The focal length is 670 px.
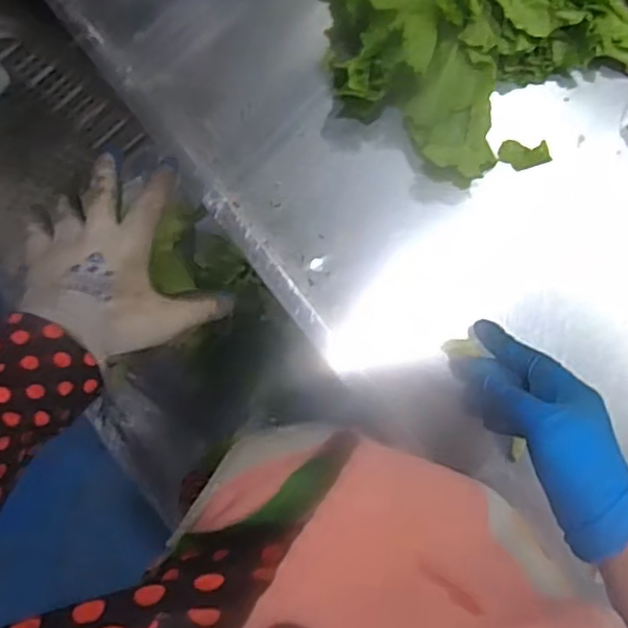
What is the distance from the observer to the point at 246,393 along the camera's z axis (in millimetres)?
1360

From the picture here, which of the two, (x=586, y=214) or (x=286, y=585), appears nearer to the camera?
(x=286, y=585)

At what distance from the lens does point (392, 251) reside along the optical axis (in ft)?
1.899

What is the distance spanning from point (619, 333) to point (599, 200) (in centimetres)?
11.4

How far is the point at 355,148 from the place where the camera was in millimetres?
589

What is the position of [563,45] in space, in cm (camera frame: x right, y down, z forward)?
(21.1, -22.7, 52.4)

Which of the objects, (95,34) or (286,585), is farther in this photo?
(95,34)

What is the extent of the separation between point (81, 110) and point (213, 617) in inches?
40.98

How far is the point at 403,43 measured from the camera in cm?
48.9

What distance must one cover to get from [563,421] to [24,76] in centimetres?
89.2

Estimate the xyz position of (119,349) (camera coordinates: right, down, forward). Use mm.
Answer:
(-126, 21, 465)

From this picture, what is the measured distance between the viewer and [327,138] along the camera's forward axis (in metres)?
0.592

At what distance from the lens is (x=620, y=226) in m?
0.549

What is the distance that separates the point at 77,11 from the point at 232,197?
24.2 centimetres

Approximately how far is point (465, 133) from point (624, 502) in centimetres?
28.7

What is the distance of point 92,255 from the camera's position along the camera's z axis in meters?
0.481

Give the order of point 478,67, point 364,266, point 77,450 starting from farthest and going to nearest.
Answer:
point 77,450 → point 364,266 → point 478,67

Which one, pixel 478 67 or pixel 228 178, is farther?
pixel 228 178

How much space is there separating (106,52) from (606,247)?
1.574 ft

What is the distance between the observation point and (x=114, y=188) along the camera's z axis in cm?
50.9

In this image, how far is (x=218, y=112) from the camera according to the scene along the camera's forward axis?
23.79 inches

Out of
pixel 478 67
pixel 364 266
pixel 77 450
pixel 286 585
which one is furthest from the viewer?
pixel 77 450

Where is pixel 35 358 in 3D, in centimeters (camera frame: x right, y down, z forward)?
(-16.5, 2.4, 43.1)
